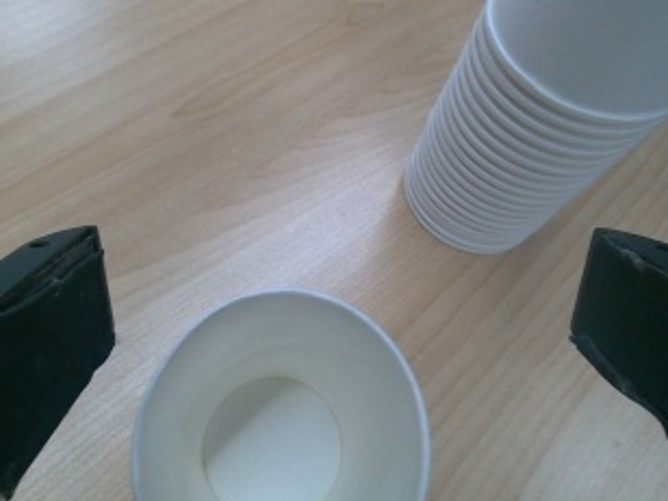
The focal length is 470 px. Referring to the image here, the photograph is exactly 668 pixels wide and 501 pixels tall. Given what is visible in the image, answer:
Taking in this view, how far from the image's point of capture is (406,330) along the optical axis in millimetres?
211

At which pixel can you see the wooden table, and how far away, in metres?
[124, 129], 0.233 metres

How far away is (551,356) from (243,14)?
25.3 cm

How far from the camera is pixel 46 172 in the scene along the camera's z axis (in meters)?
0.22

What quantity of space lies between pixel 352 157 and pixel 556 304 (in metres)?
0.12

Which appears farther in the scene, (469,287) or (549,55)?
(469,287)

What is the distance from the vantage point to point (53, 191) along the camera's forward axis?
21.3 cm

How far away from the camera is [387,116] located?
263 mm

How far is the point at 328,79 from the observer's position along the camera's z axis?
0.879ft

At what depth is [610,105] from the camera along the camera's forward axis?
142 mm

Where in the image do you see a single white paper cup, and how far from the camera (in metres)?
(280, 406), 0.189 metres

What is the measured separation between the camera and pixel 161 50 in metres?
0.26

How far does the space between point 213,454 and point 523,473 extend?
12.4 cm

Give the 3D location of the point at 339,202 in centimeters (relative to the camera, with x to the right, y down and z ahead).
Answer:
(0.2, -2.4, 23.4)

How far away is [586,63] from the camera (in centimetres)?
13.6

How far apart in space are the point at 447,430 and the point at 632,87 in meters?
0.14

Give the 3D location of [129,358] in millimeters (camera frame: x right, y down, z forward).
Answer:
(-84, 44, 188)

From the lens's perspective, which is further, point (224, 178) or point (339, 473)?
point (224, 178)

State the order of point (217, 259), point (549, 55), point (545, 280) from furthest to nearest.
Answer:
point (545, 280), point (217, 259), point (549, 55)
